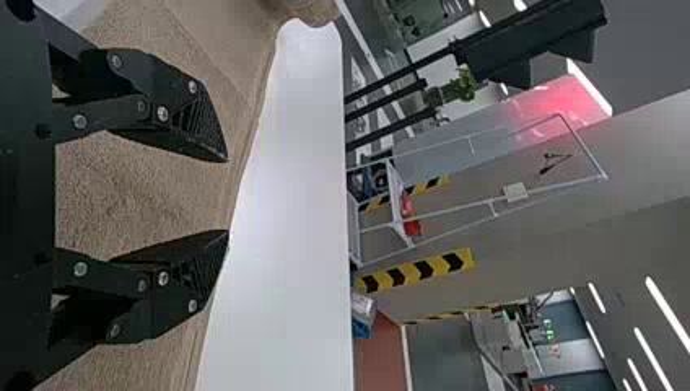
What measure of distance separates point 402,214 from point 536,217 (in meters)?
0.779

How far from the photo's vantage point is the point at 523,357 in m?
7.467

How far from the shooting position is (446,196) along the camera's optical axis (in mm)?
2470

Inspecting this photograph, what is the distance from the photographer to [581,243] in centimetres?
202.0

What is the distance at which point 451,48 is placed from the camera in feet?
6.969

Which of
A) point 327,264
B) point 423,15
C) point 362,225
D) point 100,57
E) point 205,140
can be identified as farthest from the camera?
point 423,15

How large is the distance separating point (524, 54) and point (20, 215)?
2.377 m

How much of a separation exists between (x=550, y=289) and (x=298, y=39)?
2.511 m

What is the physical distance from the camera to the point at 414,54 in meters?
12.477

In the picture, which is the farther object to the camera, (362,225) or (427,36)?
(427,36)

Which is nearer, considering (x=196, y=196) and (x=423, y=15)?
(x=196, y=196)

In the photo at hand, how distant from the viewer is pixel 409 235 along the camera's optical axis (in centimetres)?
222.4

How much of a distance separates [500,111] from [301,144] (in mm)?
2540

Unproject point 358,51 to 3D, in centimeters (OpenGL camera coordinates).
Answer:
(12.7, 215.4, -532.3)

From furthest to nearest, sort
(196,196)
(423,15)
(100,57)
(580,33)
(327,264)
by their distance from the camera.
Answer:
(423,15), (580,33), (327,264), (196,196), (100,57)

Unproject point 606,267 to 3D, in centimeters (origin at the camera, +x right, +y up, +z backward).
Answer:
(163.9, -47.4, -224.3)

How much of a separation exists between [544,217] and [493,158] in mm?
589

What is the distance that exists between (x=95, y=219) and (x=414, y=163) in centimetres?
264.4

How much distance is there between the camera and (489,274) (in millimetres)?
2274

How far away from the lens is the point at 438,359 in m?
3.750

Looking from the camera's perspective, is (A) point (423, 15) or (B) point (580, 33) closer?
(B) point (580, 33)

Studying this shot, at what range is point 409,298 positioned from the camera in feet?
8.264

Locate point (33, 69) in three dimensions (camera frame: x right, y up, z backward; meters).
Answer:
(-0.096, 0.038, -0.106)
